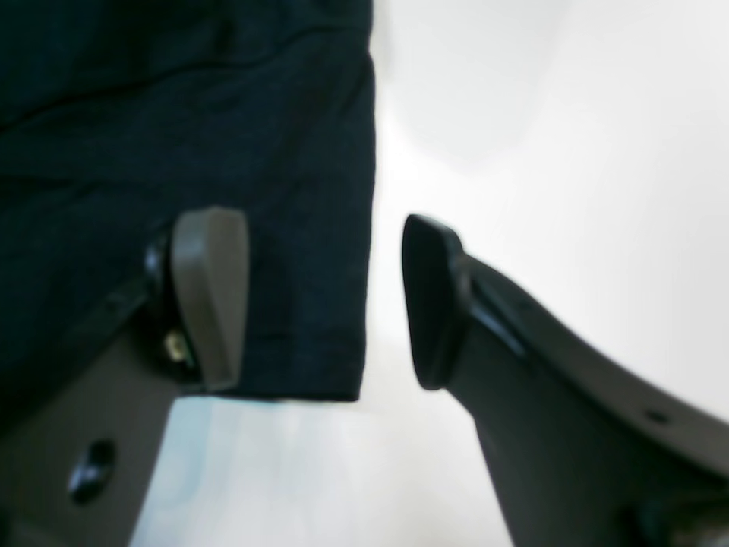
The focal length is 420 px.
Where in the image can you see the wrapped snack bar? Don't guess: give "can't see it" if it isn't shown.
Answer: can't see it
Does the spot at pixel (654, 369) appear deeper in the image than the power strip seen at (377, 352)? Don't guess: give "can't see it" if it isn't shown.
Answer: can't see it
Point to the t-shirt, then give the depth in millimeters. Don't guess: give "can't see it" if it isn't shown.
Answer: (139, 151), 159 mm
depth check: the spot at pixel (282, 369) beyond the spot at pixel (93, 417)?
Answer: Yes.
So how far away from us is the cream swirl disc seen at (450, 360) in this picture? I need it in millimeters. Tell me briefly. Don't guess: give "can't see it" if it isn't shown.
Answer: can't see it
